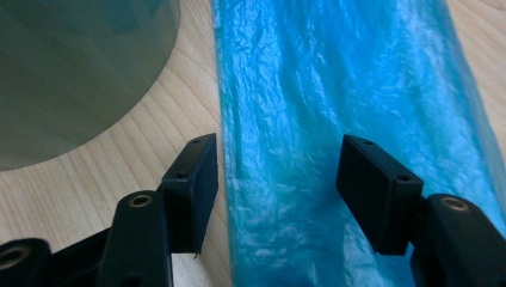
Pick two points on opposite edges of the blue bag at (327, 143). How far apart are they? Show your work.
Physical size ≈ 12.8 cm
Edges: (223, 143), (497, 143)
Size in the image = 497 - 223 = 274 px
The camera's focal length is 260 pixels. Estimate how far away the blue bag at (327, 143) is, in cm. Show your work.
Distance = focal length × physical size / size in the image = 260 × 12.8 / 274 = 12.1 cm
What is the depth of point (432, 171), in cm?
11.6
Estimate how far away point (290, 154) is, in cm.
11.7
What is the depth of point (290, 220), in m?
0.109
